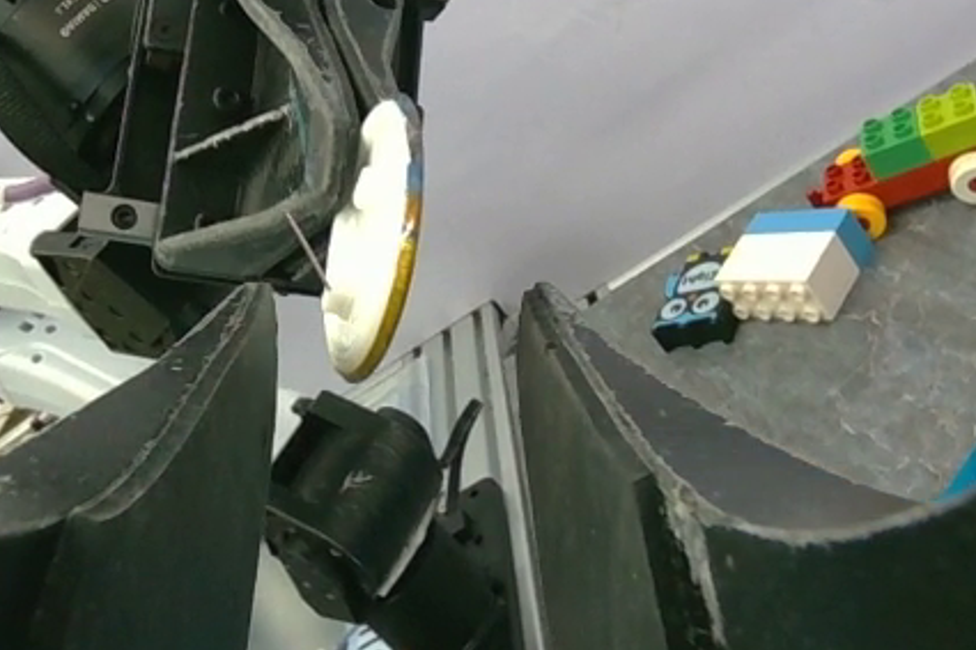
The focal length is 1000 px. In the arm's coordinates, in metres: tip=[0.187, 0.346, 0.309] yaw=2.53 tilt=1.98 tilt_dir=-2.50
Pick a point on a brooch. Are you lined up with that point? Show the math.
Brooch: pixel (377, 237)
Going straight down, the gripper lands at: (395, 300)
Error right in the picture ≈ 0.004 m
Error up in the picture ≈ -0.002 m
Picture right, in the arm's axes = (cos(yaw), sin(yaw)) = (cos(2.53), sin(2.53)) = (-0.819, 0.574)
Picture up, in the arm's axes = (-sin(yaw), cos(yaw)) = (-0.574, -0.819)
Move = error right × picture right + error up × picture up = 0.004 × (-0.819, 0.574) + (-0.002) × (-0.574, -0.819) = (-0.002, 0.004) m
Goal = tip + move = (0.187, 0.346) + (-0.002, 0.004) = (0.185, 0.350) m
Length of the move = √((-0.002)² + 0.004²) = 0.004 m
Lined up (within 0.02 m)? 0.004 < 0.02, so yes
